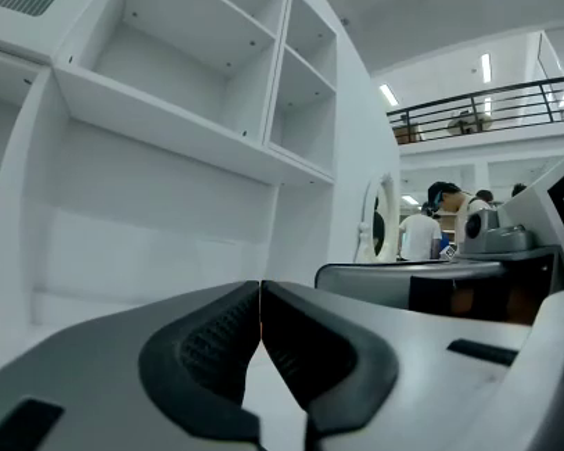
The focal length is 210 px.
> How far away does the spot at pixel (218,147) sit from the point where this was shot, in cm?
44.2
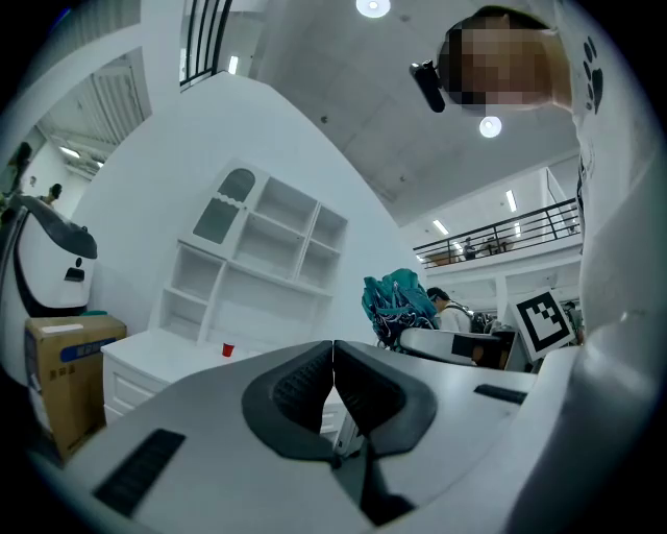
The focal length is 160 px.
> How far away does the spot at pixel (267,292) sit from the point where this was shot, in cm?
110.0
